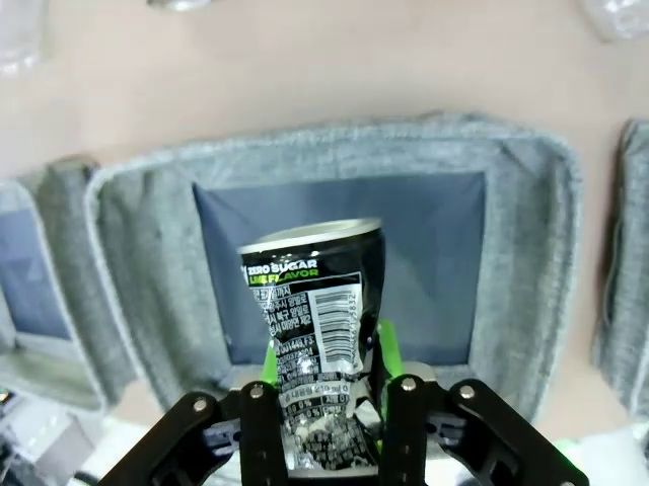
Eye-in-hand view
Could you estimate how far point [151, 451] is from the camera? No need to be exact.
83 mm
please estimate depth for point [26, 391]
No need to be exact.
289 mm
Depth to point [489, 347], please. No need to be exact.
263 mm
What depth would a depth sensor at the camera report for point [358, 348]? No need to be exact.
114 mm
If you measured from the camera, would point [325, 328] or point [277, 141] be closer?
point [325, 328]
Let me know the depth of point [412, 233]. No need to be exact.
251 mm
